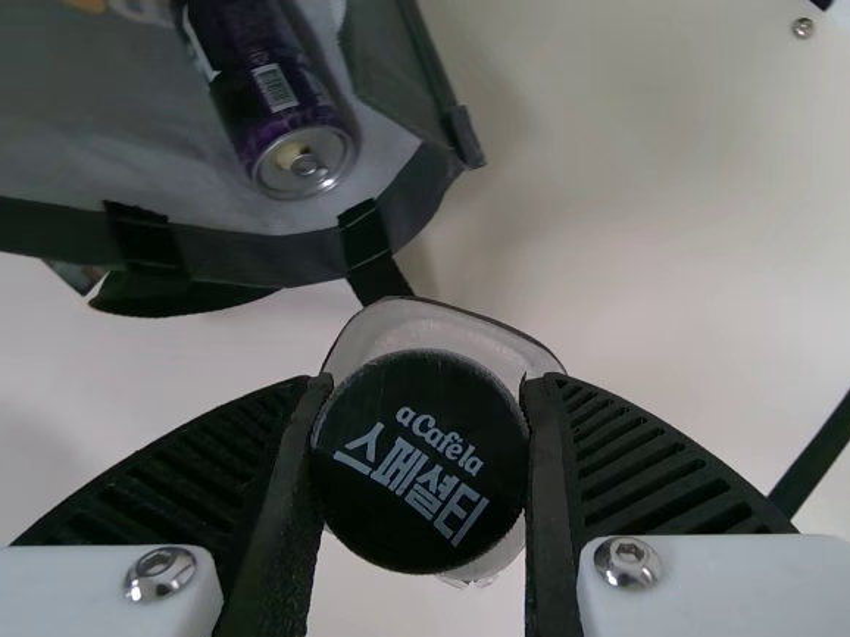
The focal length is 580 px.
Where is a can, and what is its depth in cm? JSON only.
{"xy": [284, 124], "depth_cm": 27.0}
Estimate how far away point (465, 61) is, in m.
0.353
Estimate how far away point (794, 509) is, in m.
0.340
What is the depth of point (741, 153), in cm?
35.6
